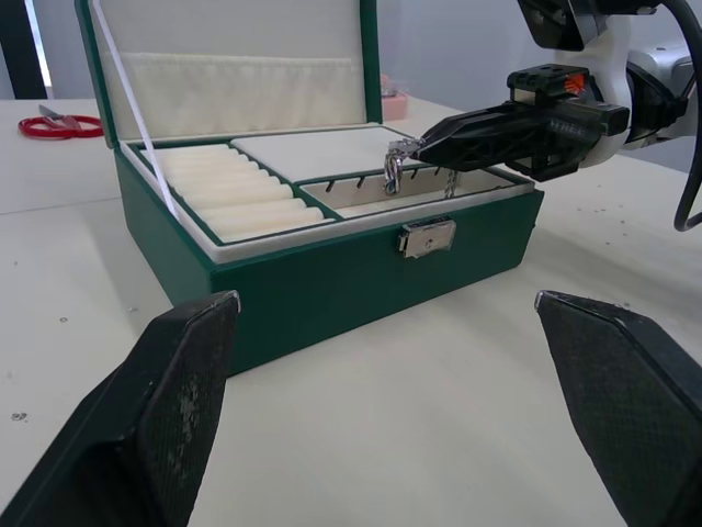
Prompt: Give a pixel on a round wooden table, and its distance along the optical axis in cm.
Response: No round wooden table in view, so I can't say.

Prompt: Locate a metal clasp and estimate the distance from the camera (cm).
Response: (x=427, y=236), 22.2 centimeters

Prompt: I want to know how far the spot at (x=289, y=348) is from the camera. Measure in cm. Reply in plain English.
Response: The spot at (x=289, y=348) sits about 20.4 centimeters away.

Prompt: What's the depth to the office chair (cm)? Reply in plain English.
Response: I'd need a view that shows the office chair, and this one doesn't.

